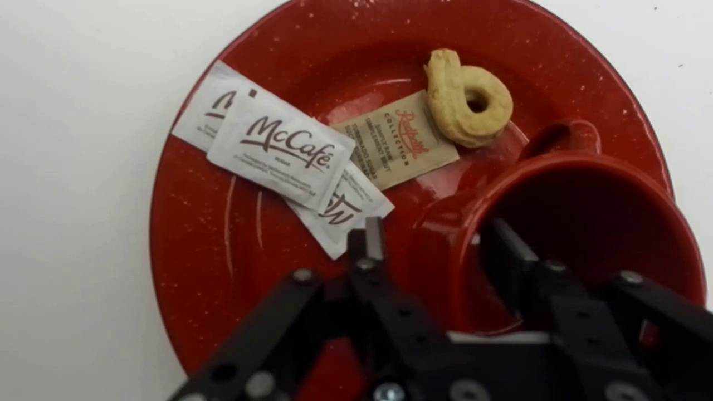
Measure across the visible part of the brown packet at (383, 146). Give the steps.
Physical size ≈ 5.0 cm
Endpoints: (352, 160), (435, 125)
Size in pixels = √((435 − 352)² + (160 − 125)²) = 90 px
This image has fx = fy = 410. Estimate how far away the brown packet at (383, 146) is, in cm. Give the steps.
Distance from the camera = focal length × physical size / size in pixels = 410 × 5.0 / 90 = 22.8 cm
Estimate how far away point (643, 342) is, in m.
0.118
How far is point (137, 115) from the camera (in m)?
0.222
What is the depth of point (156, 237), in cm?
19.8
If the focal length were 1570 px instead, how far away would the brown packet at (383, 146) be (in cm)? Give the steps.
Distance from the camera = focal length × physical size / size in pixels = 1570 × 5.0 / 90 = 87.2 cm
